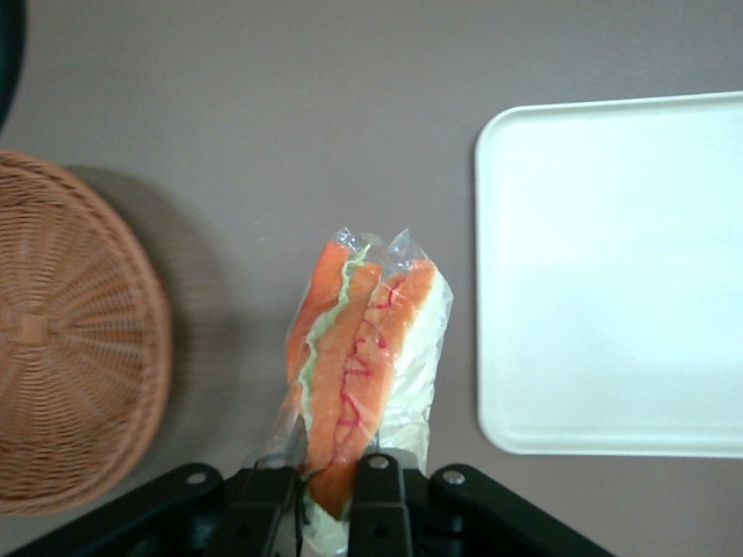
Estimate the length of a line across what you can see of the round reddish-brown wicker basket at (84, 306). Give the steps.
Actual span ≈ 24.5 cm
Edge pixels: (85, 186), (85, 500)
Span in the image = 500 - 186 = 314 px
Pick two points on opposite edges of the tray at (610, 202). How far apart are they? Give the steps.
Actual span ≈ 27.0 cm
Edge pixels: (609, 102), (609, 453)
Span in the image = 453 - 102 = 351 px
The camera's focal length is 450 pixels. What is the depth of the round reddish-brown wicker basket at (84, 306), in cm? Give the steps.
Distance from the camera = focal length · actual span / span in the image = 450 · 24.5 / 314 = 35.1 cm
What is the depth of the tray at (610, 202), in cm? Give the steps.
Distance from the camera = focal length · actual span / span in the image = 450 · 27.0 / 351 = 34.6 cm
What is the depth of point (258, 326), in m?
0.381
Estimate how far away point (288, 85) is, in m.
0.357
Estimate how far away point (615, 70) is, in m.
0.328
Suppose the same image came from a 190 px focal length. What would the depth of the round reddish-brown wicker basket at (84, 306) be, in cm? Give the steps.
Distance from the camera = focal length · actual span / span in the image = 190 · 24.5 / 314 = 14.8 cm
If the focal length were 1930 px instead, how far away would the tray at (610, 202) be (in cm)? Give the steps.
Distance from the camera = focal length · actual span / span in the image = 1930 · 27.0 / 351 = 148.5 cm
